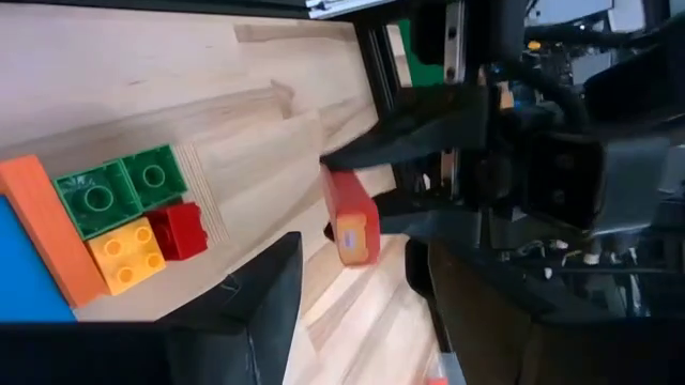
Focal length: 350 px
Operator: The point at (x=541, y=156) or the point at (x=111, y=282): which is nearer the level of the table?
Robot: point at (x=111, y=282)
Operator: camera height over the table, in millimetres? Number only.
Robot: 218
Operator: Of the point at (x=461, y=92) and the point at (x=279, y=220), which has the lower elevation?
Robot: point at (x=279, y=220)
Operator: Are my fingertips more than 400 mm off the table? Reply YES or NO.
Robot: NO
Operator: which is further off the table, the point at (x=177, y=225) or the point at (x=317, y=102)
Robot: point at (x=177, y=225)
